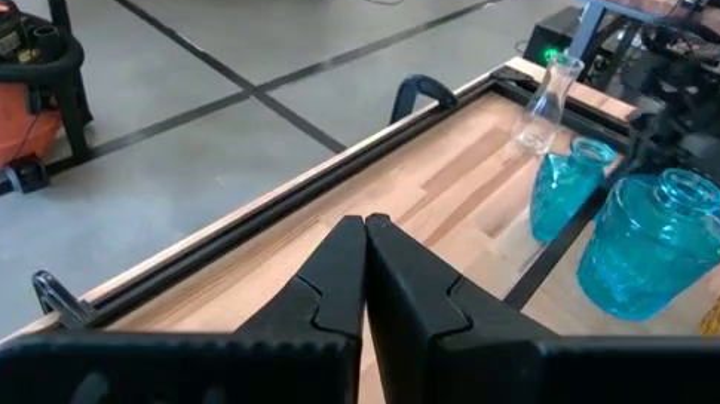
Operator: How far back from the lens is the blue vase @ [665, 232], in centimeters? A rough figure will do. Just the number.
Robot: 28
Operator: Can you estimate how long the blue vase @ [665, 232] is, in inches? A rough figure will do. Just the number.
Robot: 4
